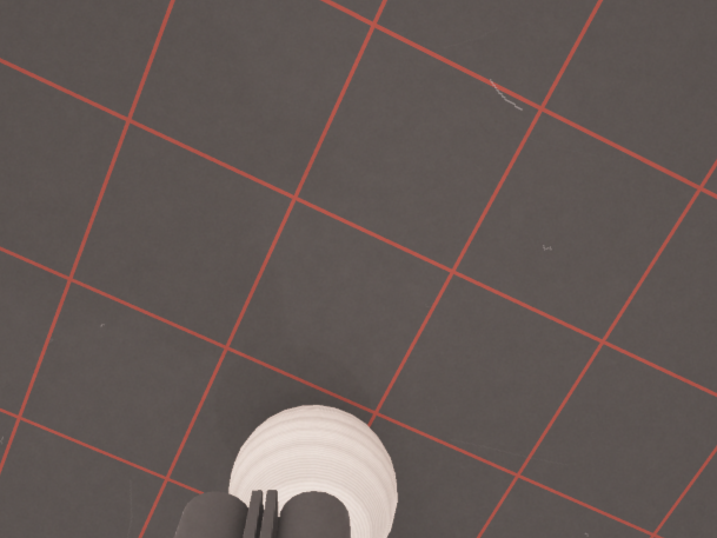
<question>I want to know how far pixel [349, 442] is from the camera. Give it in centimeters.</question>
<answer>Roughly 13.1 cm</answer>
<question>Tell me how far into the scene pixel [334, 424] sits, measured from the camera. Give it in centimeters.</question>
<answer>Roughly 13.4 cm</answer>
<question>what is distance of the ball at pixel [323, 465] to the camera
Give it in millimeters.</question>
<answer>Roughly 125 mm</answer>
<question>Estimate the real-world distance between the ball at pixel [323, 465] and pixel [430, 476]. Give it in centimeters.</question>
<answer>Roughly 5.0 cm</answer>
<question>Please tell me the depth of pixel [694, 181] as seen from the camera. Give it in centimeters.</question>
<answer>Roughly 14.6 cm</answer>
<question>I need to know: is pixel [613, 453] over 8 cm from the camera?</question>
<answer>Yes</answer>
